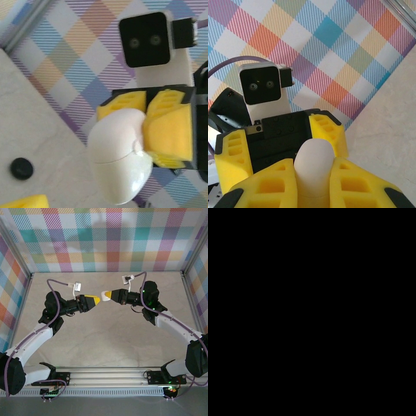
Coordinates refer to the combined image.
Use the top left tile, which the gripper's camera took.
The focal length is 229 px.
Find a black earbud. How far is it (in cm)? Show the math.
Pixel: (21, 168)
Edges: (12, 160), (29, 177)
Apparent span = √((29 − 12)² + (177 − 160)²) = 24 px
True span ≈ 4.8 cm
Distance = focal length × true span ÷ apparent span = 229 × 4.8 ÷ 24 = 45.8 cm
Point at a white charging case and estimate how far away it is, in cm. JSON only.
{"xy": [119, 157], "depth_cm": 10.1}
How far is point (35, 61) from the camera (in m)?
0.811
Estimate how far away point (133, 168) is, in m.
0.108
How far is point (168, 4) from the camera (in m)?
0.680
